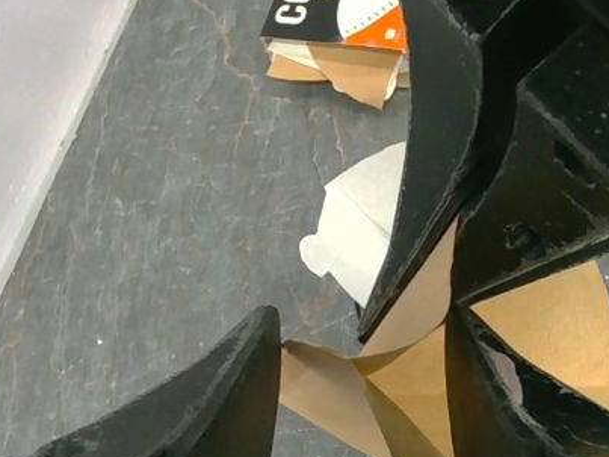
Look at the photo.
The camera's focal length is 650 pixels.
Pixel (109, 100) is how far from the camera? Roughly 665 mm
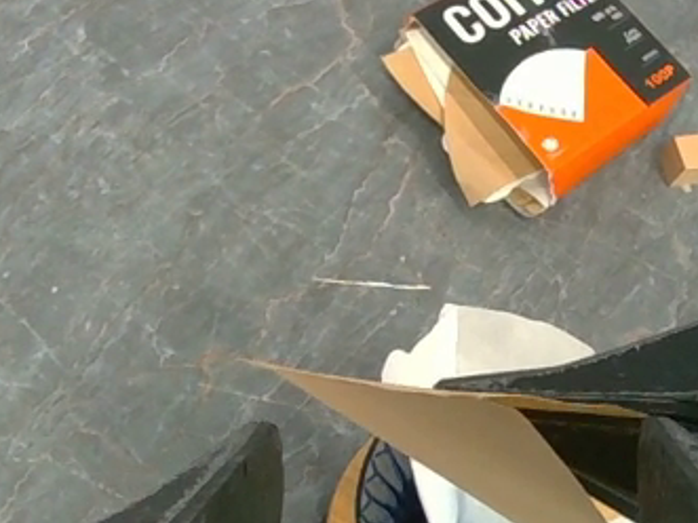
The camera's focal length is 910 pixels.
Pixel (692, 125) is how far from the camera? Roughly 625 mm
